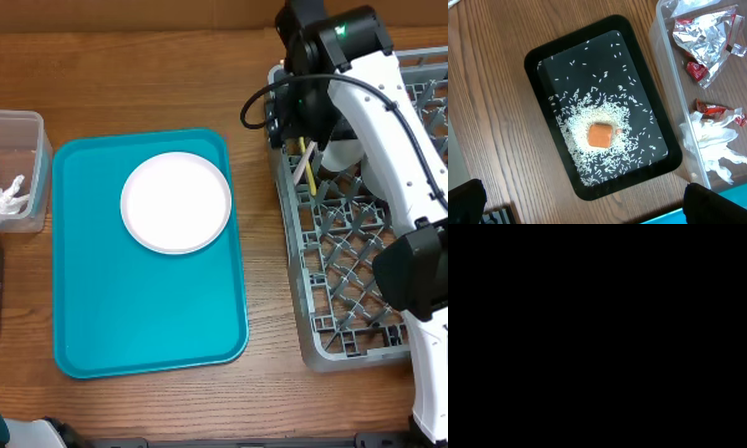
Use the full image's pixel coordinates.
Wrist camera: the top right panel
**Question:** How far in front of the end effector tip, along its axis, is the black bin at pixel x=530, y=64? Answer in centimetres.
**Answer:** 31.0 cm.

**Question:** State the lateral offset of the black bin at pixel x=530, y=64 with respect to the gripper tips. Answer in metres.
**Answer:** 0.098 m left.

